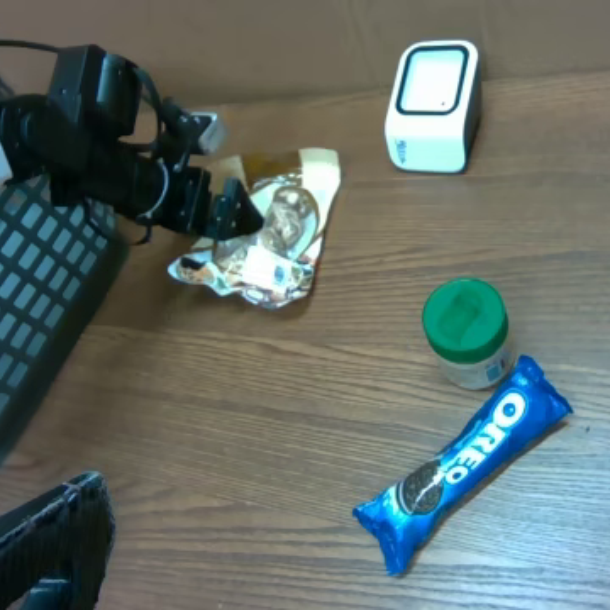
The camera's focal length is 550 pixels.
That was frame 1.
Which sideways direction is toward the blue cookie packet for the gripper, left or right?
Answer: Right.
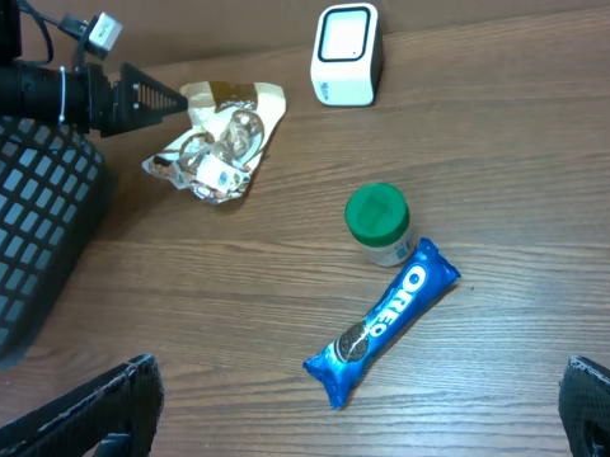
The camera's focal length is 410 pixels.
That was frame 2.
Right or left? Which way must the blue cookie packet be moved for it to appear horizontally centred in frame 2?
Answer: Left.
